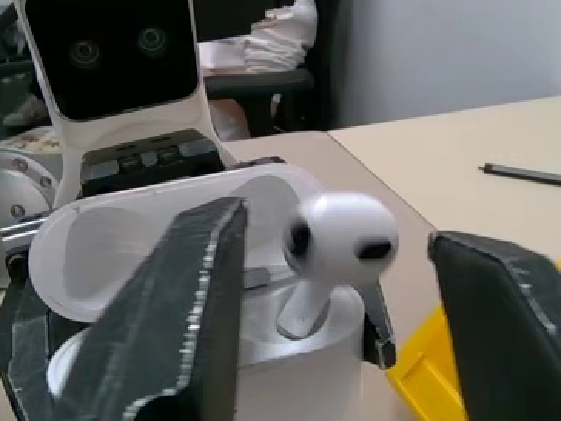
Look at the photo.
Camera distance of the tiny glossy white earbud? It's about 10.0 centimeters away.
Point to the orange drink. I can't answer that: there isn't an orange drink in the photo.
